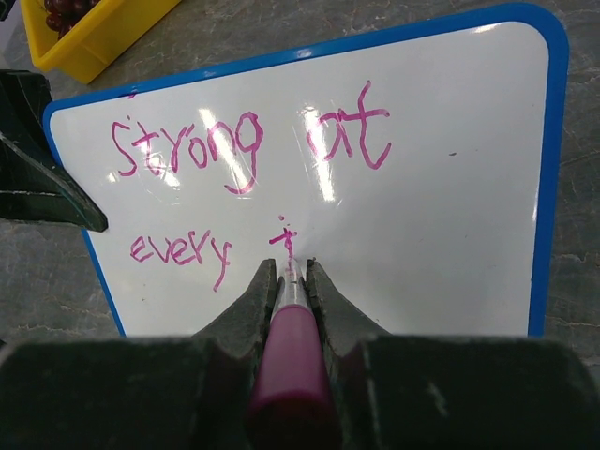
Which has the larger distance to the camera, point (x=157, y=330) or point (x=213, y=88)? Point (x=157, y=330).
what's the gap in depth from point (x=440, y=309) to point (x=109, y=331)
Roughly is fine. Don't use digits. One hundred seventy-nine millimetres.
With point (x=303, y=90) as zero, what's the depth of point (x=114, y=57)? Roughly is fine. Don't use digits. Three hundred two millimetres.
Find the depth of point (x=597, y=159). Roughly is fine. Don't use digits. Two hundred thirty-nine millimetres.
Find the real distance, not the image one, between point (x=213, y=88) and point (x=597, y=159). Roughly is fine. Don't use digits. Two hundred forty-eight millimetres.
